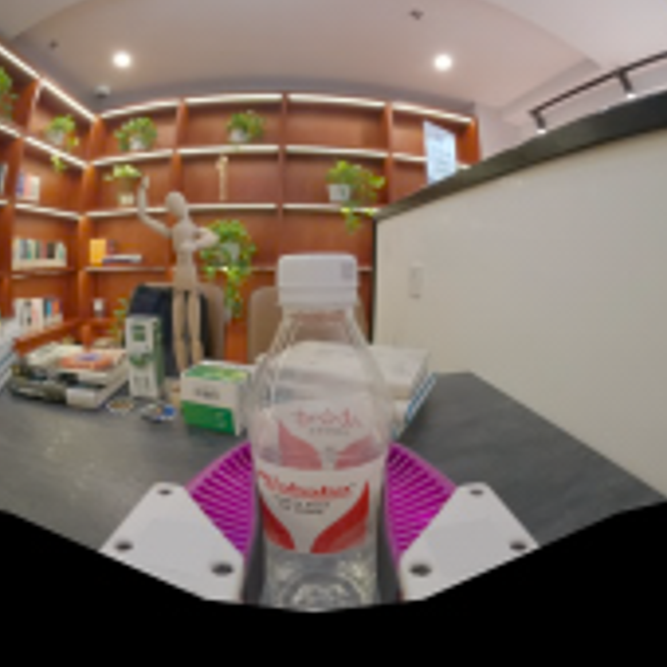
depth of the point at (186,76)
(in centimeters) Roughly is fine. Write numbers in words. Answer: one hundred eighty-two centimetres
The point at (433,402) or the point at (151,139), farther from camera? Answer: the point at (151,139)
Quick one: depth of the point at (245,72) in centimeters? Roughly is fine. Write numbers in words. Answer: one hundred eighty-nine centimetres
